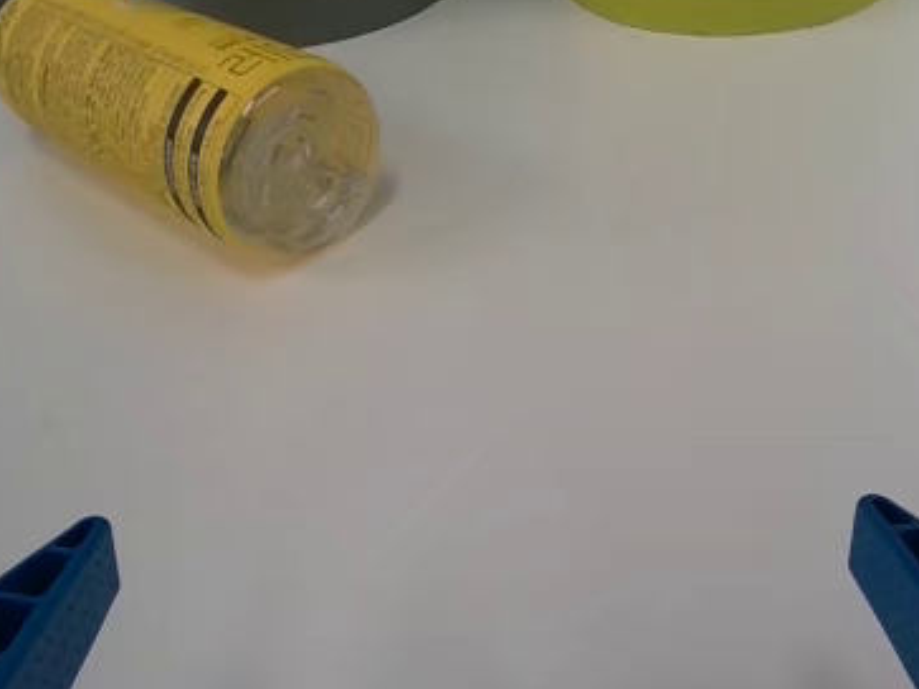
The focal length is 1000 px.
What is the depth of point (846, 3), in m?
0.416
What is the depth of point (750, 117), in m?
0.361
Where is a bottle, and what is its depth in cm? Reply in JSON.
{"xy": [234, 135], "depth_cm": 27.7}
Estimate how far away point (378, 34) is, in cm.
45.4
